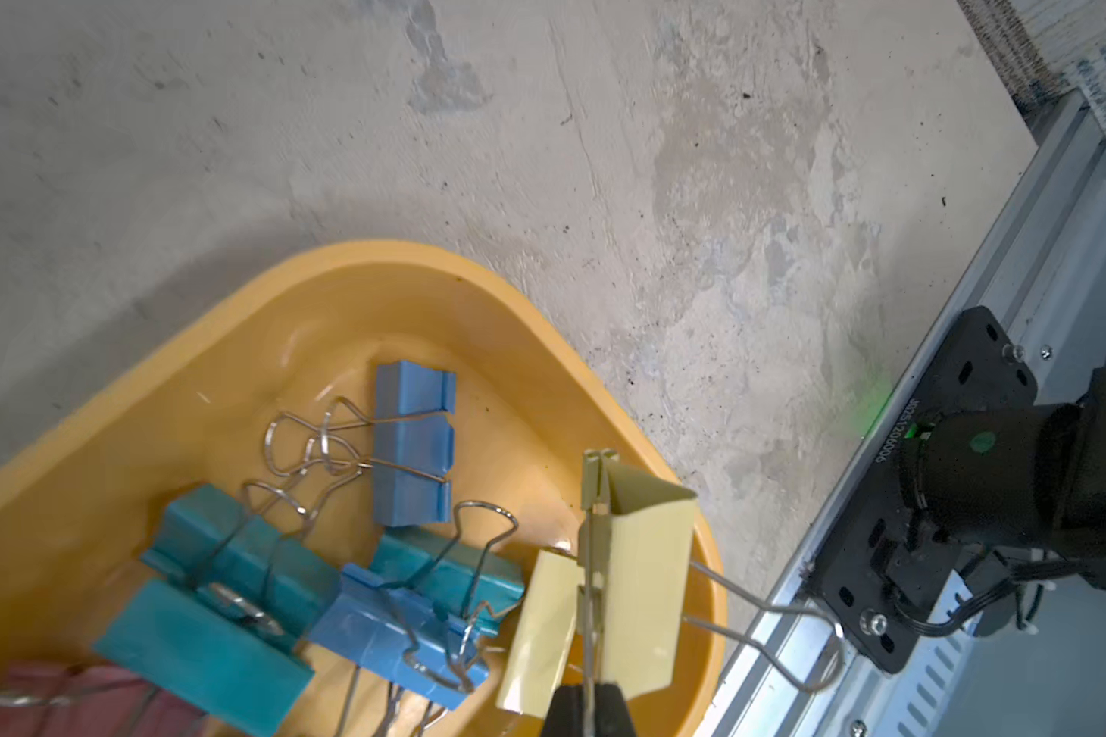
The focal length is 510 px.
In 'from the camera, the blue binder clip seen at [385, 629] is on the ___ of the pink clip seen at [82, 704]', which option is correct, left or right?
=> Right
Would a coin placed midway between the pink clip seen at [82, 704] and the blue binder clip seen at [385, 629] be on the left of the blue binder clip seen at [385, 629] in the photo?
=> Yes
